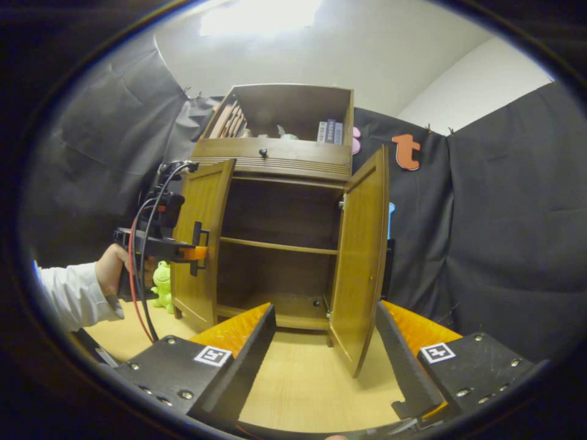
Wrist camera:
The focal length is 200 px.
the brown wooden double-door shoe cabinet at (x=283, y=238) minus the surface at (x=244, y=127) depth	-13.1 centimeters
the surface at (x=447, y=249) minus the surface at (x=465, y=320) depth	25.0 centimeters
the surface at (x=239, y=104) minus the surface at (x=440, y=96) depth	-24.2 centimeters
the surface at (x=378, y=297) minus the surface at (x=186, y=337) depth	-20.9 centimeters
